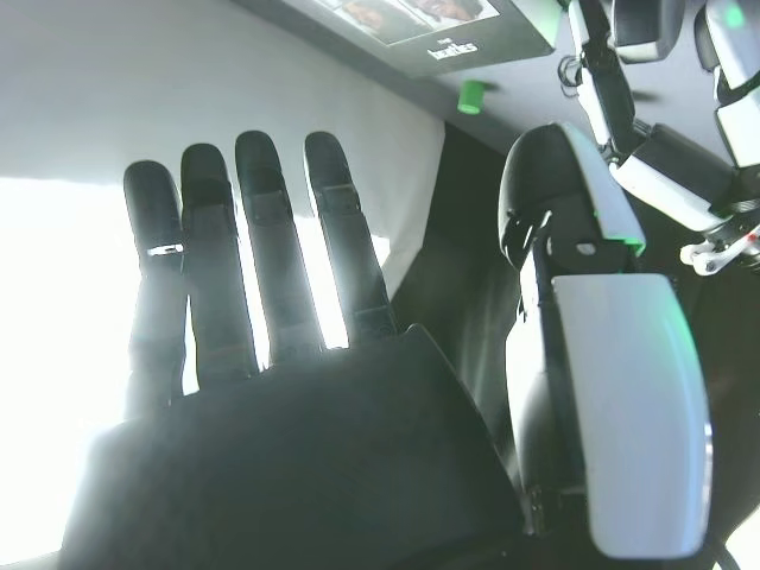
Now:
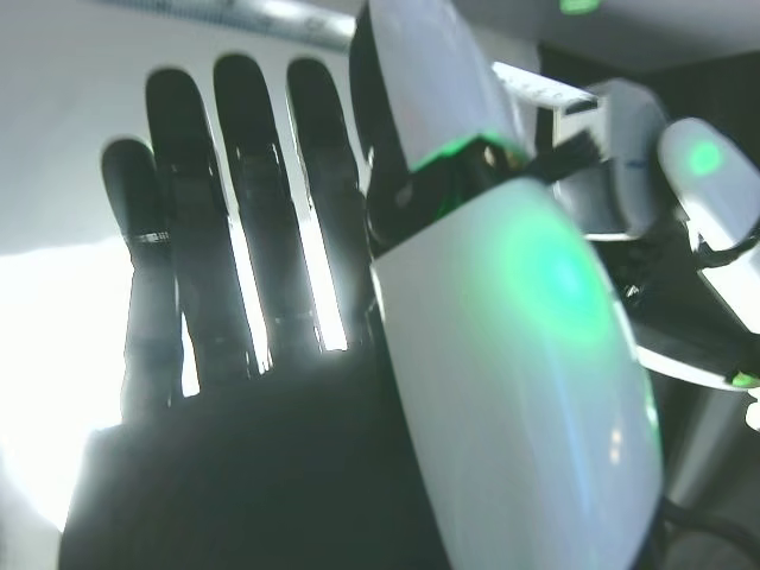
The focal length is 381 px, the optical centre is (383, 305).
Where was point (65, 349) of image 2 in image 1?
[40, 255]
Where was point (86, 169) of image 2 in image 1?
[96, 121]
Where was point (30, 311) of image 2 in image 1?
[20, 218]
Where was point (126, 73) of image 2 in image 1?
[145, 61]
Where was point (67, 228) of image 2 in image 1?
[69, 161]
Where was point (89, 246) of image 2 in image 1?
[83, 179]
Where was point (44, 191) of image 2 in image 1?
[60, 129]
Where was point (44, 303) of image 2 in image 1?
[34, 214]
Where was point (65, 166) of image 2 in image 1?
[82, 116]
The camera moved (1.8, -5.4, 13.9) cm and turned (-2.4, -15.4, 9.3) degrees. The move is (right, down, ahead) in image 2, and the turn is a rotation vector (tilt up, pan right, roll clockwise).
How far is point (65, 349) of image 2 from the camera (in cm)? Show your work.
Match in image 1: (40, 255)
Lens distortion: too large to triangulate
Depth ≈ 28.8 cm
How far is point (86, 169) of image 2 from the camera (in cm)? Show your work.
Match in image 1: (96, 121)
Lens distortion: too large to triangulate
Depth ≈ 26.6 cm
